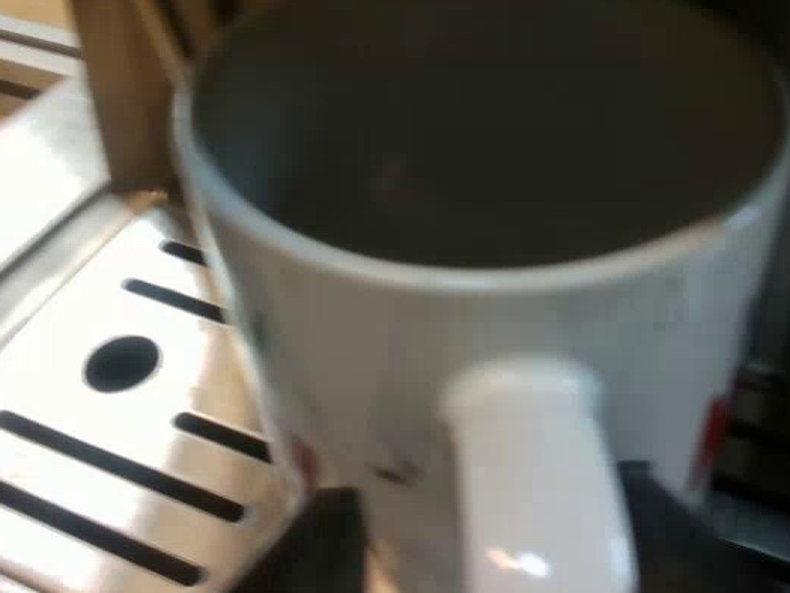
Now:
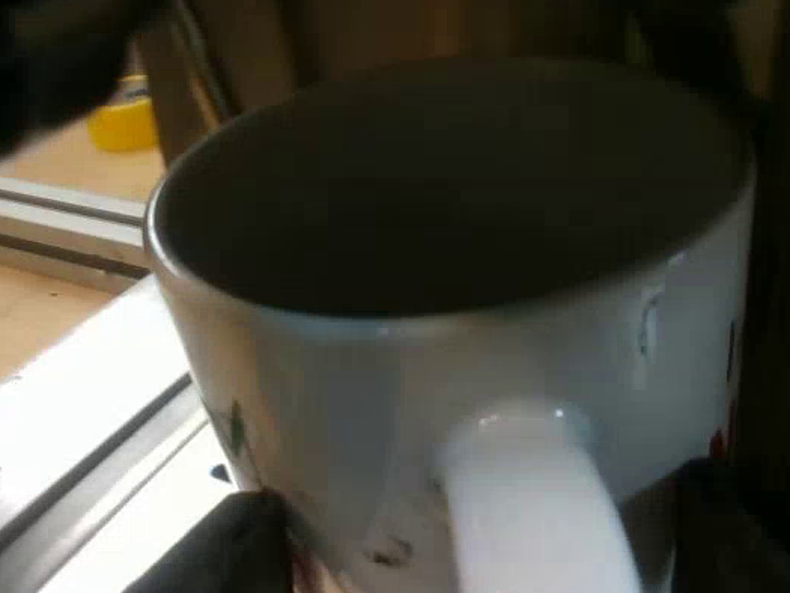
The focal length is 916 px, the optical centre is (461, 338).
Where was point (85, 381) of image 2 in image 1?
out of view
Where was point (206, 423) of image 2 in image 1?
[112, 242]
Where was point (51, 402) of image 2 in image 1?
out of view
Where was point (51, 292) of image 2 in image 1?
out of view
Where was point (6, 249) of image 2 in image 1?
out of view
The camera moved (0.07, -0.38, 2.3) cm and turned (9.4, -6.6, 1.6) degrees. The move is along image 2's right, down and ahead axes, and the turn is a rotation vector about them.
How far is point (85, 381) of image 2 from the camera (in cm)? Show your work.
Match in image 1: out of view, so can't triangulate
Estimated depth ≈ 27.0 cm
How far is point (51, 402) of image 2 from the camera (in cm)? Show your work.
Match in image 1: out of view, so can't triangulate
Estimated depth ≈ 26.3 cm
